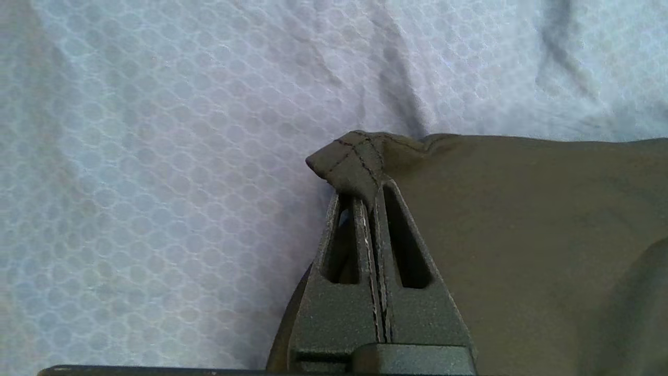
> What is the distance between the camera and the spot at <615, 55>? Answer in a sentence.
The spot at <615, 55> sits 17.0 cm from the camera.
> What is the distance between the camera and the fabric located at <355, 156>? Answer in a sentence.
The fabric located at <355, 156> sits 11.8 cm from the camera.
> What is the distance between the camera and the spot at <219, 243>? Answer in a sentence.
The spot at <219, 243> sits 13.2 cm from the camera.
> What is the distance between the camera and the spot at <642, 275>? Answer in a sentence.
The spot at <642, 275> sits 16.4 cm from the camera.
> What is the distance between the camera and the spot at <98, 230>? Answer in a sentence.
The spot at <98, 230> sits 12.6 cm from the camera.
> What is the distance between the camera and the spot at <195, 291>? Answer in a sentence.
The spot at <195, 291> sits 13.1 cm from the camera.
